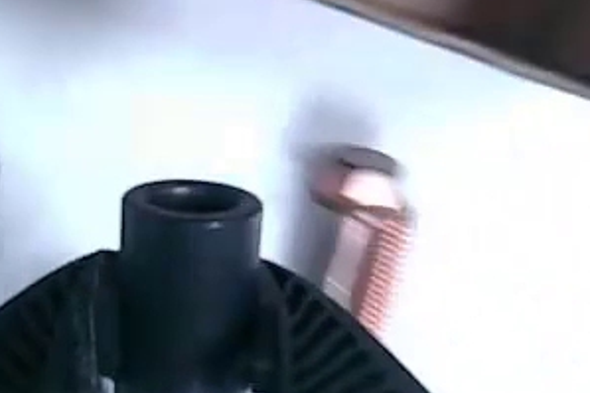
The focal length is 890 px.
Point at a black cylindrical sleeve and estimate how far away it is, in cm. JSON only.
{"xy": [190, 230], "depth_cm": 12.0}
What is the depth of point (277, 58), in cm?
16.9
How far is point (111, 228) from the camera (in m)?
0.181
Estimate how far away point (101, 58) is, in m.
0.170
